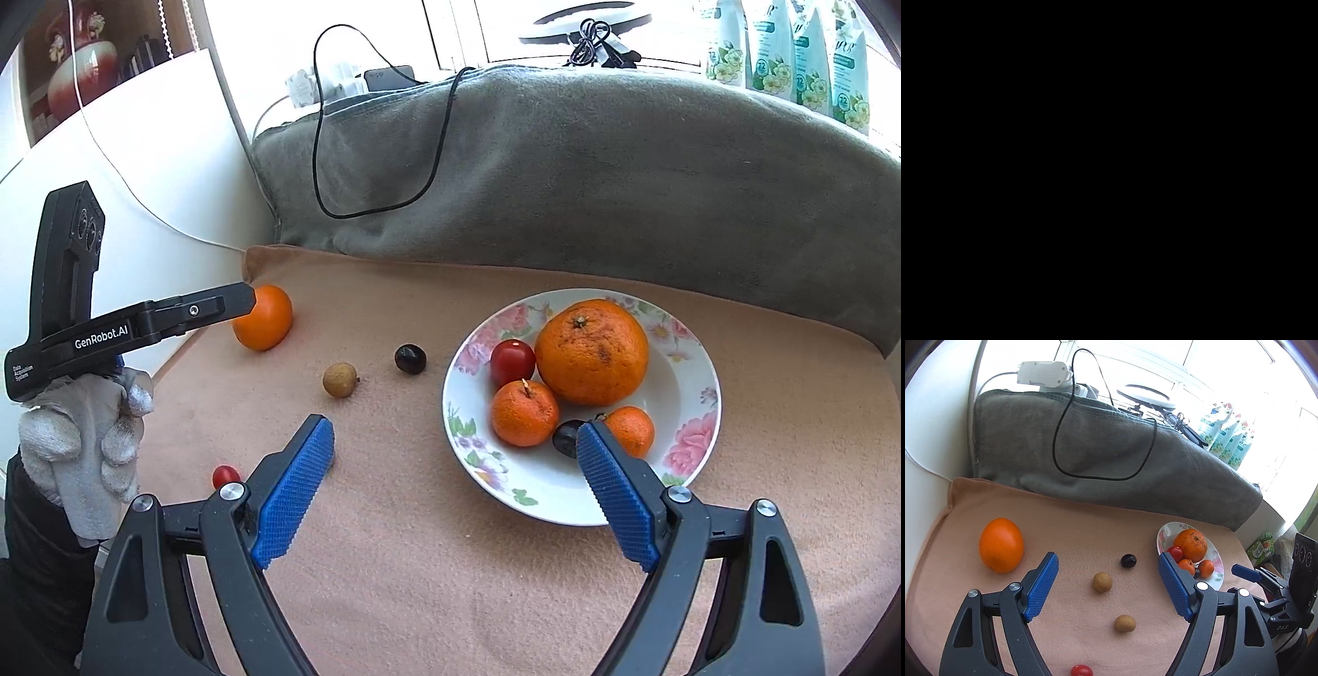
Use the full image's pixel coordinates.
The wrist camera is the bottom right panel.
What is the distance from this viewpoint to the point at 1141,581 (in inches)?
9.29

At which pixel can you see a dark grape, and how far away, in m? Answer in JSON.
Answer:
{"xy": [1128, 560], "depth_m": 0.239}

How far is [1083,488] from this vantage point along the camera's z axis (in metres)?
0.285

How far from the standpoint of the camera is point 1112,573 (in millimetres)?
233

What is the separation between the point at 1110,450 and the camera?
24.8 centimetres

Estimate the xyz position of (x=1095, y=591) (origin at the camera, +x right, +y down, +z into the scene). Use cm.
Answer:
(-1.8, 11.2, 20.4)

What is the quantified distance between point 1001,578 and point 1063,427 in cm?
23.6

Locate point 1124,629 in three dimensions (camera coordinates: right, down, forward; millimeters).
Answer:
(20, 147, 158)

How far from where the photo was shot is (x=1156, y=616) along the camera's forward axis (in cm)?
19.2

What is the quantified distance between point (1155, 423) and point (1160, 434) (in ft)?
0.076

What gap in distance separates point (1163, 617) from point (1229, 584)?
0.227 meters

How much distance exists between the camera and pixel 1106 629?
0.164 m

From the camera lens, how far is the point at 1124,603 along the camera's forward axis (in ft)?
0.655

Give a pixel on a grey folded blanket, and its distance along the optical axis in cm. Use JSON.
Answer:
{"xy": [1085, 449], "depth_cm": 23.8}

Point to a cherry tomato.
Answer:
[1081,670]

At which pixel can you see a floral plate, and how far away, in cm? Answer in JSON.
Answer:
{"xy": [1216, 572], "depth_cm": 26.3}

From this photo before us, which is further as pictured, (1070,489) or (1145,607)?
(1070,489)

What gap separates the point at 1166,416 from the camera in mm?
381

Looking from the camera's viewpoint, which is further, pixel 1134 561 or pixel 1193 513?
pixel 1193 513

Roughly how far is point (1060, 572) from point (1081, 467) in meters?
0.174

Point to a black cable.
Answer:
(1054, 443)

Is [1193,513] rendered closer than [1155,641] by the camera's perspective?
No
